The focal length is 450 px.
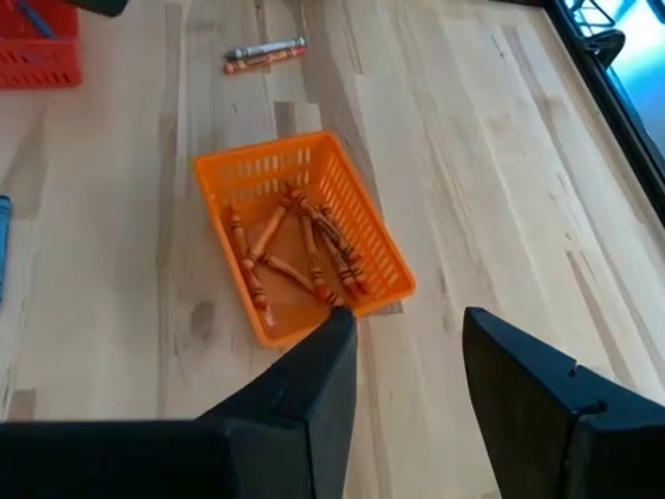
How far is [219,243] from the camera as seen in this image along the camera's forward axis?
1.200 ft

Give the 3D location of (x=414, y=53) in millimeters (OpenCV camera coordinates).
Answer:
(98, -233, 526)

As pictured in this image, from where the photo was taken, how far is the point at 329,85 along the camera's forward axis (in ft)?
1.554

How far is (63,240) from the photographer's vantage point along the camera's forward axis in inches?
13.66

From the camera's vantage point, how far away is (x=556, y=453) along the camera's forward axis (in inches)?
2.38

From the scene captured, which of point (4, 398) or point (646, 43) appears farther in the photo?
point (646, 43)

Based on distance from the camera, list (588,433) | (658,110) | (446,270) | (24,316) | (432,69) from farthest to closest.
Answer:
1. (658,110)
2. (432,69)
3. (446,270)
4. (24,316)
5. (588,433)

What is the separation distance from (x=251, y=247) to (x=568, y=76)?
0.479 meters

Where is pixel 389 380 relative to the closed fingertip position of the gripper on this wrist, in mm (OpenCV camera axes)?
(22, 79, 225)

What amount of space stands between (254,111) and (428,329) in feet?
0.859

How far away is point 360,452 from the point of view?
12.04 inches

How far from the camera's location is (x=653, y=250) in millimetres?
438

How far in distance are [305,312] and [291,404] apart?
0.284 meters

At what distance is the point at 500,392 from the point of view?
0.079 metres

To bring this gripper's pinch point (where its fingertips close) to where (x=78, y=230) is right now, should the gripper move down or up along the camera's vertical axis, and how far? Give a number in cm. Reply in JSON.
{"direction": "up", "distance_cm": 3.2}

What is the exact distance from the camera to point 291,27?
50.8cm

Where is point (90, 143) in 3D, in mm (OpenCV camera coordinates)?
(-200, -88, 391)

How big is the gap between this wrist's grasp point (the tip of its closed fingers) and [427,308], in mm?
267

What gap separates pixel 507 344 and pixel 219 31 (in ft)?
1.636

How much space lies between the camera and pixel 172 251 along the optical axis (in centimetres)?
35.6

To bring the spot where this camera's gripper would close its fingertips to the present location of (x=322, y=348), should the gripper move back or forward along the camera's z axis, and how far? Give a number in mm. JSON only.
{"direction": "back", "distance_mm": 28}

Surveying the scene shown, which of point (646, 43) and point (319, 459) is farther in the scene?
point (646, 43)

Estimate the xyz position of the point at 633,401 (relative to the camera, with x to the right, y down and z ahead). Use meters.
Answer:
(0.043, 0.022, 0.059)

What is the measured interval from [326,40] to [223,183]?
0.824 feet

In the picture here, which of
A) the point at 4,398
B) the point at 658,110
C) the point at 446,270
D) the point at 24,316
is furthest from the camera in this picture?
the point at 658,110

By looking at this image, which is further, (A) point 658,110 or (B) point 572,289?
(A) point 658,110

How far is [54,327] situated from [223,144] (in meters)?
0.197
